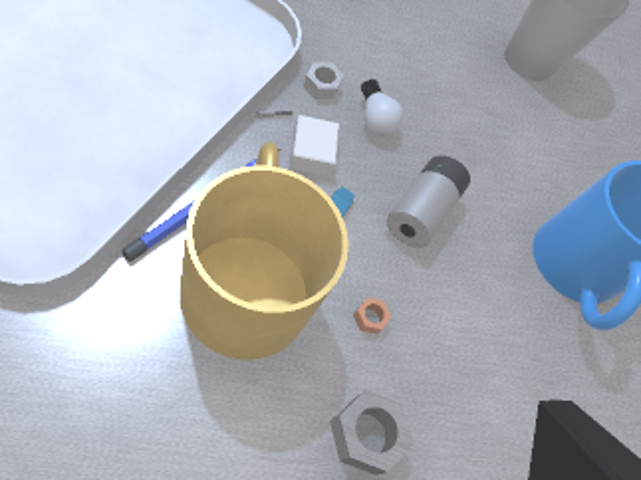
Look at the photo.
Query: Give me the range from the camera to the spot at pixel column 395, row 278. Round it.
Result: 41 centimetres.
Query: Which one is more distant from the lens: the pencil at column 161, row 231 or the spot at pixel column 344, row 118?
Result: The spot at pixel column 344, row 118.
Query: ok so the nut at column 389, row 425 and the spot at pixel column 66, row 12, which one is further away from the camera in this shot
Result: The spot at pixel column 66, row 12.
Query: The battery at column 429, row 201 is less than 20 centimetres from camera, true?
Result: No.
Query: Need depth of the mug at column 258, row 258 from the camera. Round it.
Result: 39 centimetres.
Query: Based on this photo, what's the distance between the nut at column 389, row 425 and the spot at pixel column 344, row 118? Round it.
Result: 23 centimetres.
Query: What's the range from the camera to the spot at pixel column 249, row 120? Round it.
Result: 44 centimetres.
